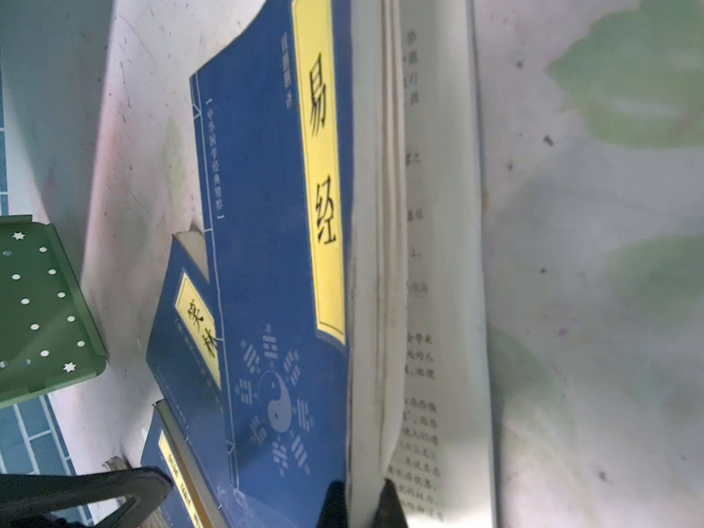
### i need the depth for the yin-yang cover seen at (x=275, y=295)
Approximately 13.5 cm.

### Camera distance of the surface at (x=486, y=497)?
Approximately 10.7 cm.

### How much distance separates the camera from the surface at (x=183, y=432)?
Approximately 24.2 cm.

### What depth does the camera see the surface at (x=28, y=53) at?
Approximately 37.3 cm.

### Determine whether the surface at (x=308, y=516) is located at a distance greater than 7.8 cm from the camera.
Yes.

